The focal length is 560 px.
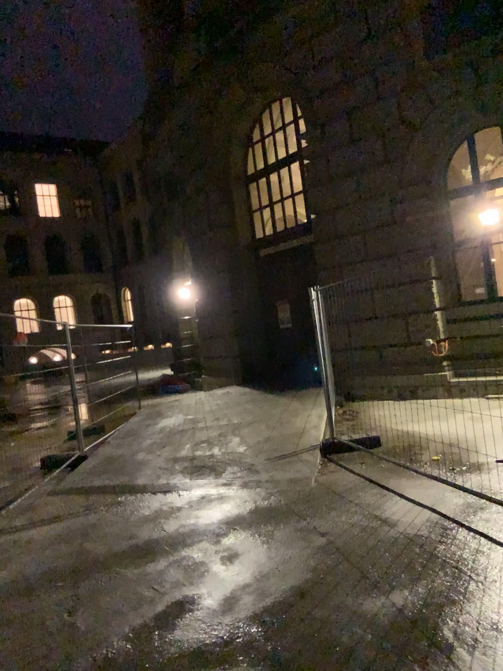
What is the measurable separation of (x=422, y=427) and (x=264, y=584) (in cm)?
209

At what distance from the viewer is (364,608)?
9.29 feet

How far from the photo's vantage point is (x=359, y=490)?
15.6 ft

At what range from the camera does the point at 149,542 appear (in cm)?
410

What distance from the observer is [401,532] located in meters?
3.75

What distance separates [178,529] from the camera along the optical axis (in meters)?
4.31

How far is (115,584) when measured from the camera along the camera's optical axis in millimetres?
3443

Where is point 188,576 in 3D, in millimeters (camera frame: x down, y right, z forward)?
(1517, -377, 3416)

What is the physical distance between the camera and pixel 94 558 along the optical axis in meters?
3.92

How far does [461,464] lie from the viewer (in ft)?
14.0

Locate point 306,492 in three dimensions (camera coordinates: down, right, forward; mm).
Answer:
(1435, 490, 4875)

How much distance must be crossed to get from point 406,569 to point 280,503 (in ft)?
5.24

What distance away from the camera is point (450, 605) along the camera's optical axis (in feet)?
9.14

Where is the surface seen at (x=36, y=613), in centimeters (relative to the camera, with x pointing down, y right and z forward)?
(162, -121, 318)
